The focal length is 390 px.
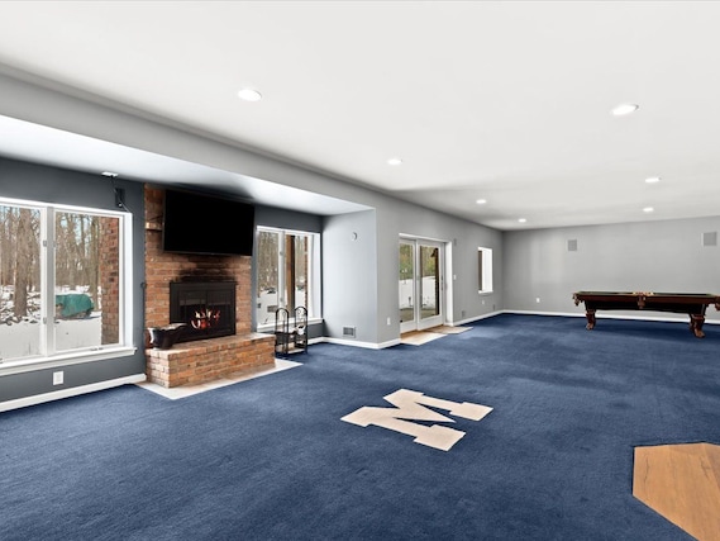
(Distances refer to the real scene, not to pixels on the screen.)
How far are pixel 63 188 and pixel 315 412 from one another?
133 inches

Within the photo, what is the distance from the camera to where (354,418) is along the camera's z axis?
10.8ft

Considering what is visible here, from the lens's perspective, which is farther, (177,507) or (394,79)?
(394,79)

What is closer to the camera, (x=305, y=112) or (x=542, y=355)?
(x=305, y=112)

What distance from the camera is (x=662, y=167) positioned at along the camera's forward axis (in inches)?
195

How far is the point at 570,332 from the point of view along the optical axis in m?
7.93

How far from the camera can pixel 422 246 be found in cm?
827

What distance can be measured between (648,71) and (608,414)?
2677mm

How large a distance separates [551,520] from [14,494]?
290 cm

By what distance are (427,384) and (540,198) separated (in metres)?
4.39

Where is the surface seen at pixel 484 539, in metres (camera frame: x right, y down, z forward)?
(0.58, 1.24, 1.81)

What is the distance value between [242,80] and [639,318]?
1082 cm

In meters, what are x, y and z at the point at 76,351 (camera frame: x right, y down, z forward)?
(-2.97, 0.85, 4.11)

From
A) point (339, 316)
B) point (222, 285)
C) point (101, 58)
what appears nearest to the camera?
point (101, 58)

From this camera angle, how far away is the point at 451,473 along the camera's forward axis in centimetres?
240

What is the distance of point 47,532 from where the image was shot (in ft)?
6.15

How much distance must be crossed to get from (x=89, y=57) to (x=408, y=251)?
618 centimetres

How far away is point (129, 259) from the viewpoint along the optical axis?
4.48 meters

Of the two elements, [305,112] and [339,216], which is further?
[339,216]

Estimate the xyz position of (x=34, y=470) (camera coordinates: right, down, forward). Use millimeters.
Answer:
(-2046, 1258, 2466)

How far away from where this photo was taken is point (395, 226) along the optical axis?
22.5 ft

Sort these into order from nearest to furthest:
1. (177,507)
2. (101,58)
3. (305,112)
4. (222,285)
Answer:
1. (177,507)
2. (101,58)
3. (305,112)
4. (222,285)

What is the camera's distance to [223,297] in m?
5.33
